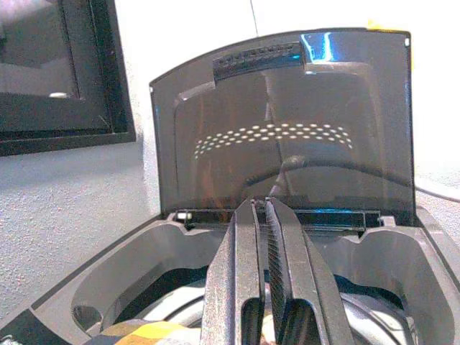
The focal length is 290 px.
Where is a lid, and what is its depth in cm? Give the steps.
Location: (295, 116)
Edge pixels: (156, 133), (410, 125)
Apparent size = √((410 - 156)² + (133 - 125)²) = 254 px
Real size ≈ 41.2 cm
Depth = focal length × real size / apparent size = 290 × 41.2 / 254 = 47.0 cm
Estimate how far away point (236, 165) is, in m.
0.506
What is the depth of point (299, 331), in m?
0.070
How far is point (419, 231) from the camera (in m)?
0.365
